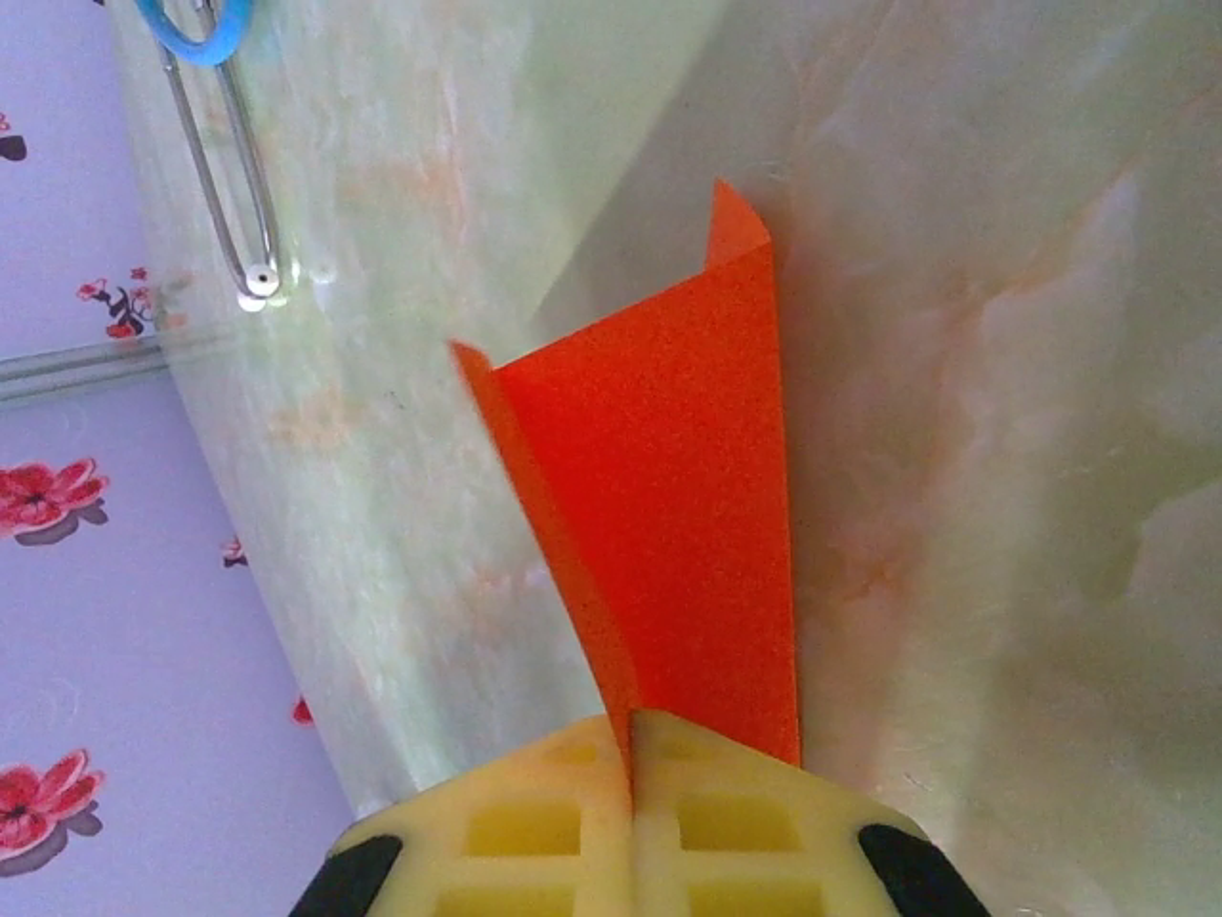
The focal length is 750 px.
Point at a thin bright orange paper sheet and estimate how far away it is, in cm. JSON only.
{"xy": [638, 430], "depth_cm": 12.4}
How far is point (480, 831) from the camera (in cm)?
6.9
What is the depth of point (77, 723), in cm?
63.5
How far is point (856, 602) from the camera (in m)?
0.115
